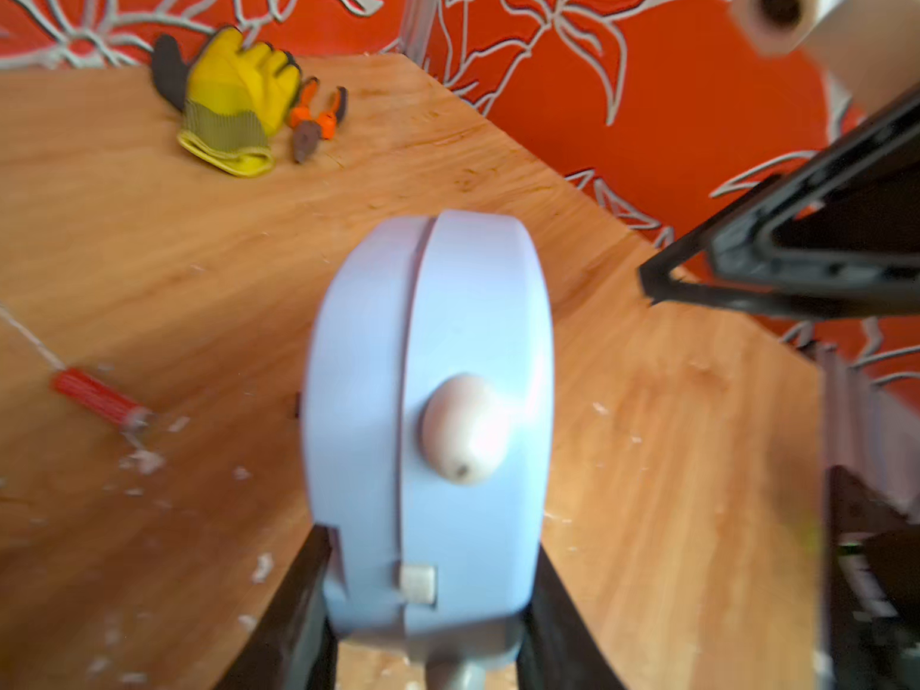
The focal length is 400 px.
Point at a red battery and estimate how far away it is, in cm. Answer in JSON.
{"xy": [116, 408], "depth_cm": 19.9}
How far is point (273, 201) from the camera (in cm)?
34.5
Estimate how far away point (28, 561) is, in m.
0.165
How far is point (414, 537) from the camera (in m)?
0.064
